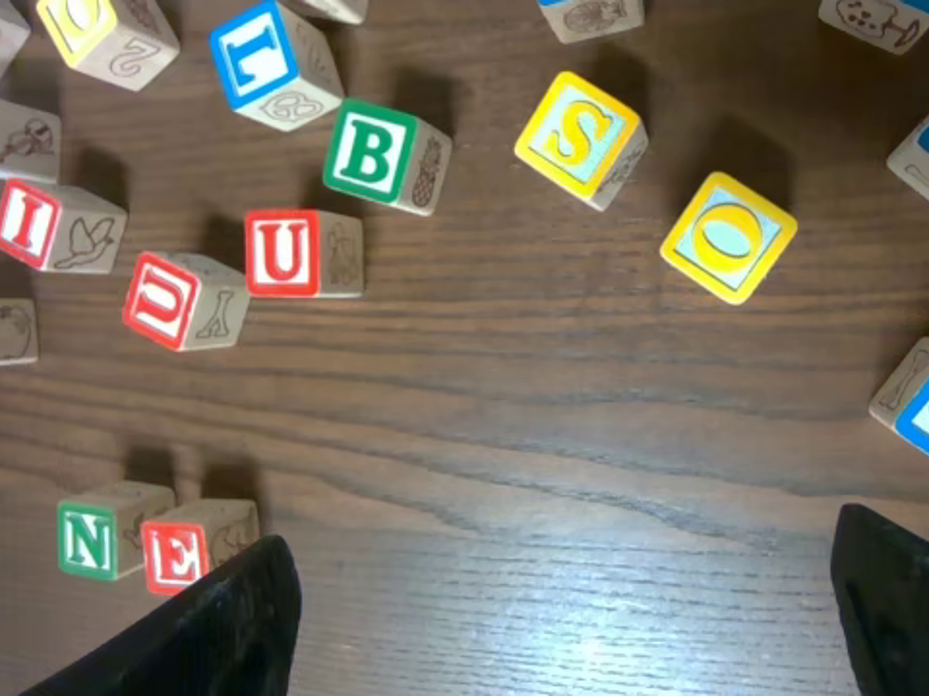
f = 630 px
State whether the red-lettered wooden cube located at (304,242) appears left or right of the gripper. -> Left
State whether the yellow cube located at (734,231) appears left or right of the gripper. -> Right
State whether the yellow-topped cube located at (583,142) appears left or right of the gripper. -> Right
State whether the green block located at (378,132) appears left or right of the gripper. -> Left
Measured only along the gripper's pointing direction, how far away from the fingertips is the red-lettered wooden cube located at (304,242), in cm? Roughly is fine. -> 14 centimetres
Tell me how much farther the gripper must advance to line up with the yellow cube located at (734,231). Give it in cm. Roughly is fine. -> 11 centimetres
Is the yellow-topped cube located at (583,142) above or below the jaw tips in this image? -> Above
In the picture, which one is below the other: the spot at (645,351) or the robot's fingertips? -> The robot's fingertips
